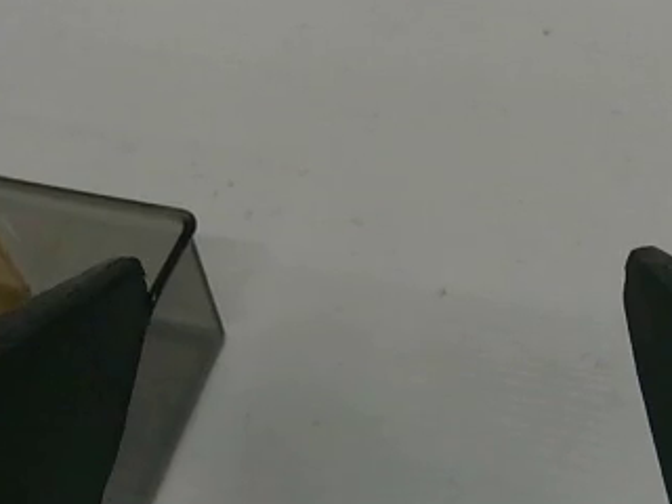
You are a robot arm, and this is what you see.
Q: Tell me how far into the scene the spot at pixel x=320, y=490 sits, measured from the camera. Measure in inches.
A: 10.4 inches
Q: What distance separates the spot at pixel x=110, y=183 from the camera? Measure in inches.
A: 13.8 inches
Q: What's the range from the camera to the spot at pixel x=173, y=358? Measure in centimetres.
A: 29.7 centimetres
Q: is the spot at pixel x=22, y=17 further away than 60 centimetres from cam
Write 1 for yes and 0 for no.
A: 0
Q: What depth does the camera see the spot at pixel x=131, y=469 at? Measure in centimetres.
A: 27.5 centimetres
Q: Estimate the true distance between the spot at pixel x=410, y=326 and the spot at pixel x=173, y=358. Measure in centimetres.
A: 8.2 centimetres
